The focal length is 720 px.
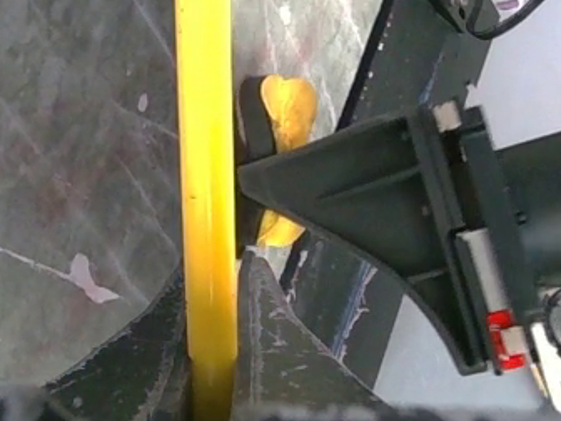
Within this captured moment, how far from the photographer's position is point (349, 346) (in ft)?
1.538

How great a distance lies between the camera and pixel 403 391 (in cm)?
53.1

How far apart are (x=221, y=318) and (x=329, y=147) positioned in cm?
20.1

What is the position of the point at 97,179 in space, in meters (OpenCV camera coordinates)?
(-0.080, -0.014, 0.315)

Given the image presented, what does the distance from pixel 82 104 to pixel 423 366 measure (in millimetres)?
351

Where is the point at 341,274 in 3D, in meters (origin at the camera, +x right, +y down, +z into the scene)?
(0.038, 0.040, 0.458)

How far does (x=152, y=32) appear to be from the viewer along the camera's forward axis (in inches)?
12.78

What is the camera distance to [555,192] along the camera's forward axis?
0.254 metres

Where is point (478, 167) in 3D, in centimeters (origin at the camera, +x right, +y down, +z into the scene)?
(6.8, -1.5, 25.1)

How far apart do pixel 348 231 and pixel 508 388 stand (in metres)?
0.446

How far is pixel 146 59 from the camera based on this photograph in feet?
1.065

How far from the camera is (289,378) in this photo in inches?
3.31

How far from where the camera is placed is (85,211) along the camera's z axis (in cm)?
31.2

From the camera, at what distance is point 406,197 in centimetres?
27.9

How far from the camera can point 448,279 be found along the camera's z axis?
26.9 centimetres

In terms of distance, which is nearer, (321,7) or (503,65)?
(321,7)

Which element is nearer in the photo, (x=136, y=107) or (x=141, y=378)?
(x=141, y=378)

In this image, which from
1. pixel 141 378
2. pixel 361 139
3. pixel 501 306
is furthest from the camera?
pixel 361 139

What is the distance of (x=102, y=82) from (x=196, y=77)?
241 millimetres

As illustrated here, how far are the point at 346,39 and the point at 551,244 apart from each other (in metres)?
0.218

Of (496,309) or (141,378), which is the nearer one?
(141,378)

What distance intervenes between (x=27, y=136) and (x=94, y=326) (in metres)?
0.092

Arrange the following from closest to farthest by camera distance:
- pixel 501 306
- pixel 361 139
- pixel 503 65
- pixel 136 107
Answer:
pixel 501 306 < pixel 361 139 < pixel 136 107 < pixel 503 65
